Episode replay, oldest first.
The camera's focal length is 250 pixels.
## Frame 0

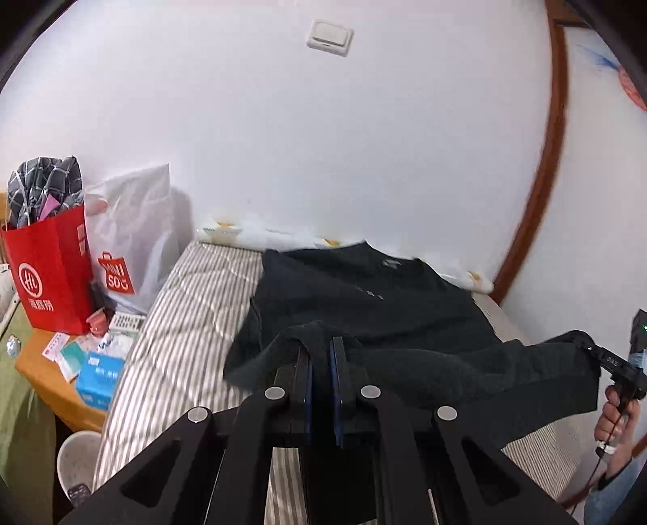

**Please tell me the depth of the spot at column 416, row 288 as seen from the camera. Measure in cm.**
~52.4cm

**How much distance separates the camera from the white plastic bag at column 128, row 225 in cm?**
~36.7cm

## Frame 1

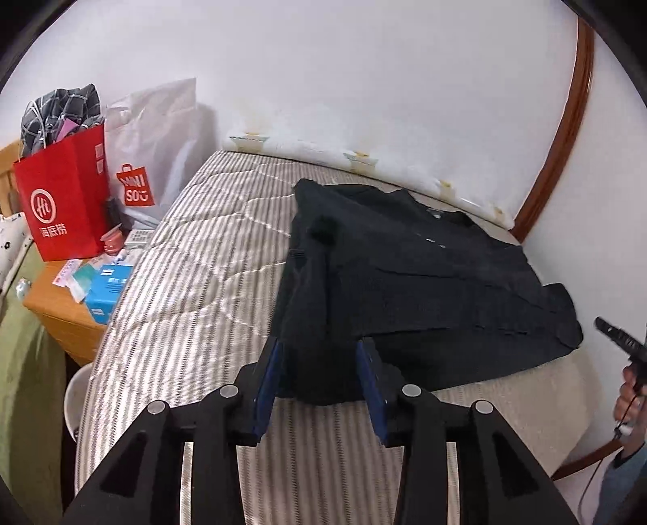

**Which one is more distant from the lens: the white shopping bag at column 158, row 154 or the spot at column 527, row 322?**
the white shopping bag at column 158, row 154

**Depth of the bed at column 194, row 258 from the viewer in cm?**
~23.3cm

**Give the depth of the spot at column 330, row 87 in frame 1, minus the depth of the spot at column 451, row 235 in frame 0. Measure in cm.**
-21.7cm

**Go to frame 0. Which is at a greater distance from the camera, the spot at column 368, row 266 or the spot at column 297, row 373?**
the spot at column 368, row 266

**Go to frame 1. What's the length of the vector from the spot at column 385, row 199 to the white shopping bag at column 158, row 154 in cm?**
~43.0cm

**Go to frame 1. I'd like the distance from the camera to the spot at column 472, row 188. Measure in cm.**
~60.1cm

